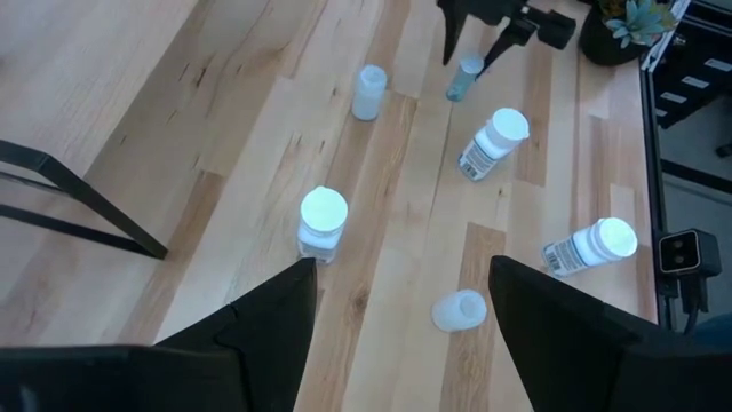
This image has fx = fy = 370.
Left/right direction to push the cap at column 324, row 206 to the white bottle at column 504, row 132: right.
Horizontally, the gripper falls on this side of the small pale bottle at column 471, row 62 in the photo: left
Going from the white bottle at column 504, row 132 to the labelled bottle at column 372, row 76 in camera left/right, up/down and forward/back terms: 5.2 inches left, 2.6 inches up and 1.2 inches forward.
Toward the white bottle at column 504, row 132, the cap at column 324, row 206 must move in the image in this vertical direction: up.
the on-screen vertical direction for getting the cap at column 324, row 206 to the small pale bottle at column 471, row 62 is up
